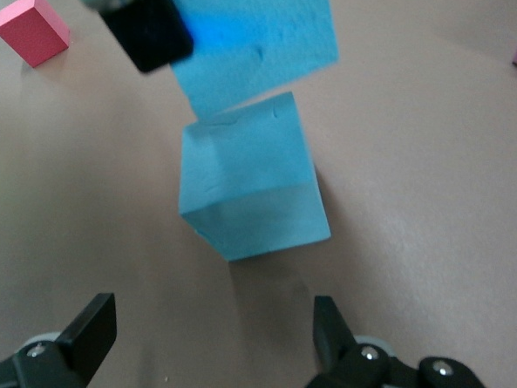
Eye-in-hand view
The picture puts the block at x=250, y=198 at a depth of 14.6 centimeters.
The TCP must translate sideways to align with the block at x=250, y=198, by 1.5 centimeters right.
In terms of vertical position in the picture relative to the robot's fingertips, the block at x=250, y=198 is further up.
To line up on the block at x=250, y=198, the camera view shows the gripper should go up.
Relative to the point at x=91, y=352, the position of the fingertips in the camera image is higher.
